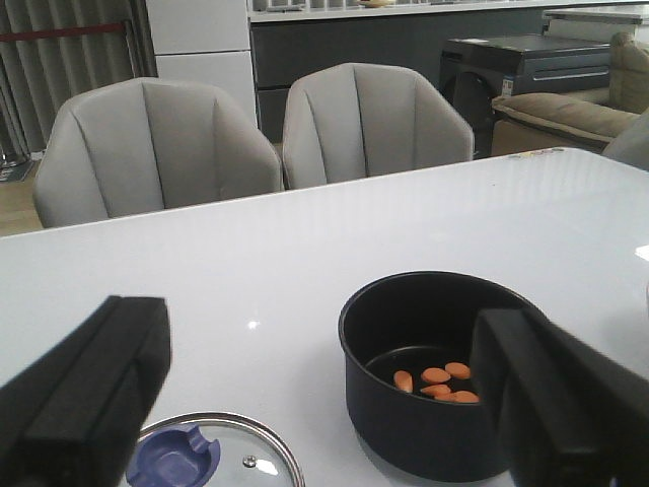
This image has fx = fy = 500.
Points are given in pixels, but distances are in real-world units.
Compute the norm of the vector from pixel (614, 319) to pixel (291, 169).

roughly 673 mm

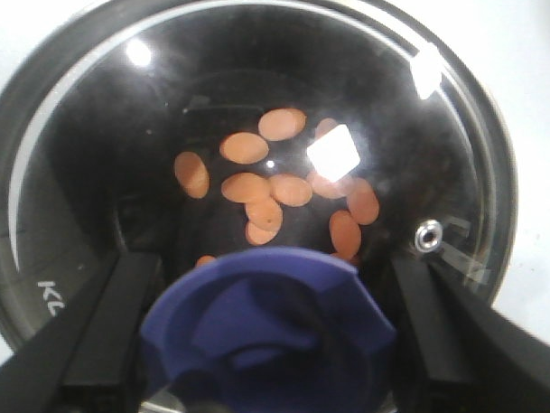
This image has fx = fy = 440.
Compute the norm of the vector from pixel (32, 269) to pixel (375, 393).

roughly 175 mm

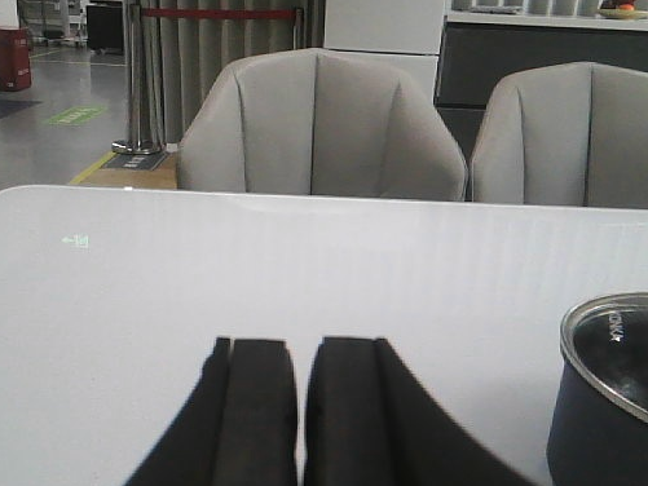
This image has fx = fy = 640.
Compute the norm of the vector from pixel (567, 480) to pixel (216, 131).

roughly 781 mm

